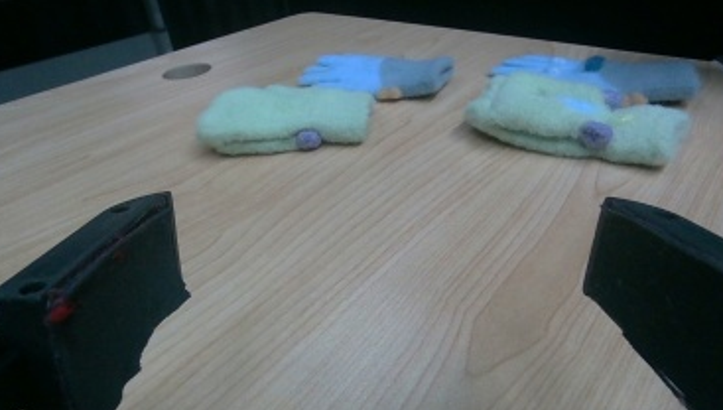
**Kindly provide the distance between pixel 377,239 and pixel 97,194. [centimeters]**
17.2

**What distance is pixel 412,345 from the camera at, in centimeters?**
15.3

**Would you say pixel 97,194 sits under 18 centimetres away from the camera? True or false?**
False.

